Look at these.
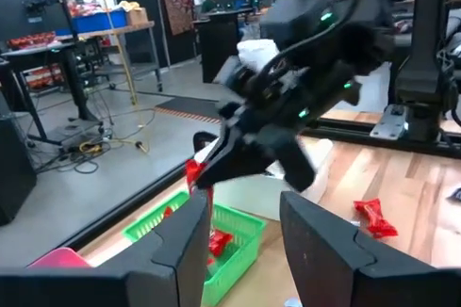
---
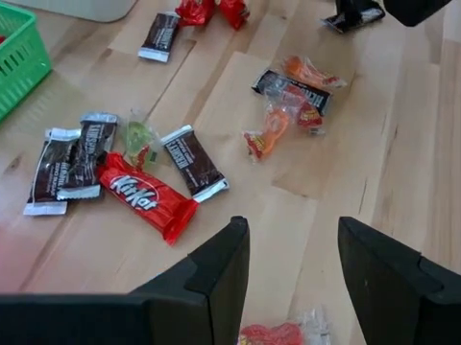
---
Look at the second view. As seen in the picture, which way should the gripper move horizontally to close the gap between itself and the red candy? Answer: Left
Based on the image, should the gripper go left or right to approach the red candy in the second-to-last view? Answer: Right
